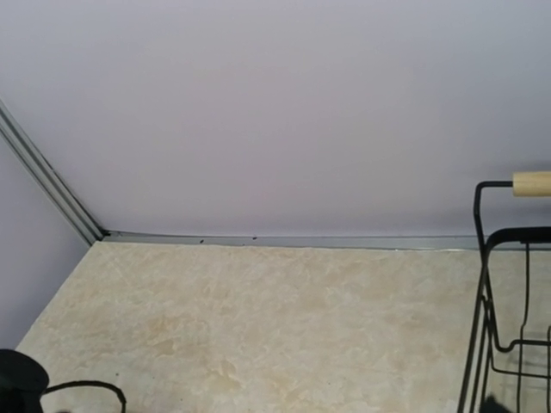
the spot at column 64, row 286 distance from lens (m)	0.787
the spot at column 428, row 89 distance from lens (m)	0.431
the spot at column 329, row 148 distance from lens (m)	0.533
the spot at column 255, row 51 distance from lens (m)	0.475
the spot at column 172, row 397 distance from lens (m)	0.510
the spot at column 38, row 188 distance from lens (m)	0.804
